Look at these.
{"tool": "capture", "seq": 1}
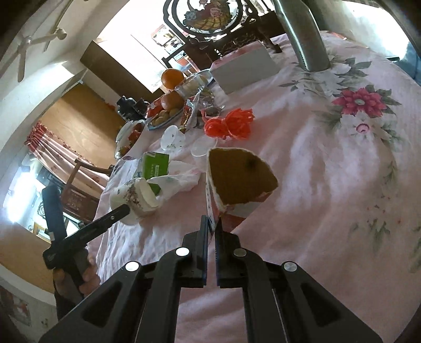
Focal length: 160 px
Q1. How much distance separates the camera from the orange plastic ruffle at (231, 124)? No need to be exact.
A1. ~8 in

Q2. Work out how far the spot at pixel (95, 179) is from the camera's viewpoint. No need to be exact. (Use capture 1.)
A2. ~63 in

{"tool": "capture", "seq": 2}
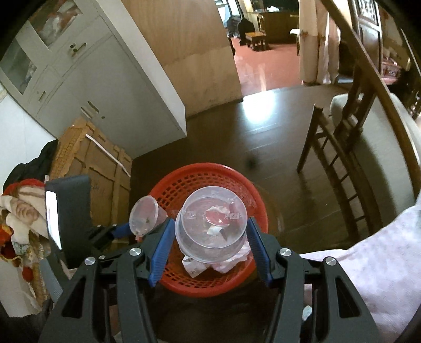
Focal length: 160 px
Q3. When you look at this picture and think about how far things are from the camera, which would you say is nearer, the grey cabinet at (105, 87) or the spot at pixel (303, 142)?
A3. the grey cabinet at (105, 87)

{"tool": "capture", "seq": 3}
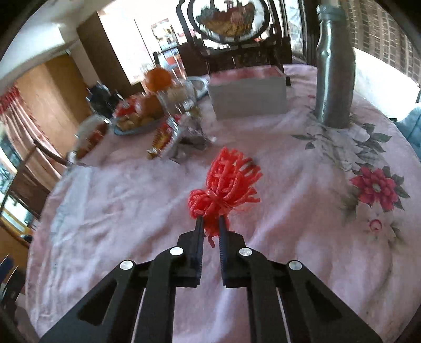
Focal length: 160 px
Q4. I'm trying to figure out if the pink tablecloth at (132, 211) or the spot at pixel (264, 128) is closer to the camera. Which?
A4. the pink tablecloth at (132, 211)

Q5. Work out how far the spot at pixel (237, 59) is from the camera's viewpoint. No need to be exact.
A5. ~14 in

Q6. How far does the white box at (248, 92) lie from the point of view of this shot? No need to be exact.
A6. ~10 in

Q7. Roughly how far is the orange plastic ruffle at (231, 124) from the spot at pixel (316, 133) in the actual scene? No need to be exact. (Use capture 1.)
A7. ~4 in

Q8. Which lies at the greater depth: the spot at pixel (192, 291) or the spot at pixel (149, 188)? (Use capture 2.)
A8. the spot at pixel (149, 188)

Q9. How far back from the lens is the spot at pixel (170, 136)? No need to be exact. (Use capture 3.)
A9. ~9 in

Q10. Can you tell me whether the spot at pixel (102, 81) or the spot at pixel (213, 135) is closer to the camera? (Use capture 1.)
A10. the spot at pixel (213, 135)

